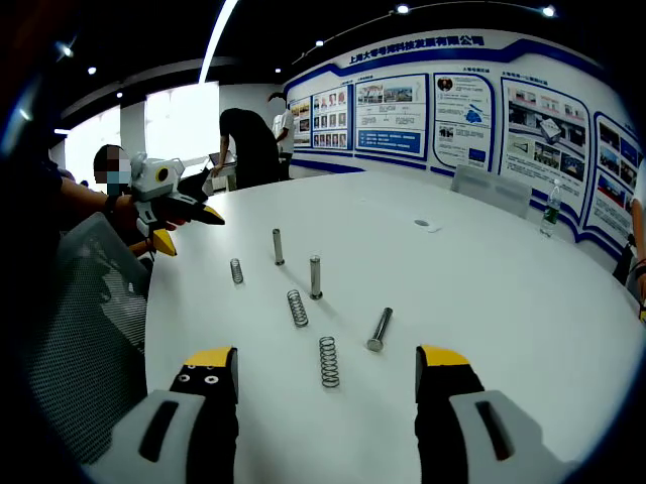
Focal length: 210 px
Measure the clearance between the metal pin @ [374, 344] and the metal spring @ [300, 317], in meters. 0.070
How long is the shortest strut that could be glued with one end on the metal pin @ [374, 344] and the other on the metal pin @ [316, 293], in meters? 0.080
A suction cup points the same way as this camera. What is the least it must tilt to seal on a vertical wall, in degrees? 28
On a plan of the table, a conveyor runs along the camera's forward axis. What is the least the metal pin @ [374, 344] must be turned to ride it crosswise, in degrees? 58
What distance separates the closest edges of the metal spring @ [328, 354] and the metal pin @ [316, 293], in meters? 0.065
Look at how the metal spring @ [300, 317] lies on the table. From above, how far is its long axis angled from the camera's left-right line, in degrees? 72
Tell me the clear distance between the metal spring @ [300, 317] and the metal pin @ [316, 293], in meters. 0.013
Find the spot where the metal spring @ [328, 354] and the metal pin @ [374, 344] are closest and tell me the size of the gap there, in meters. 0.031
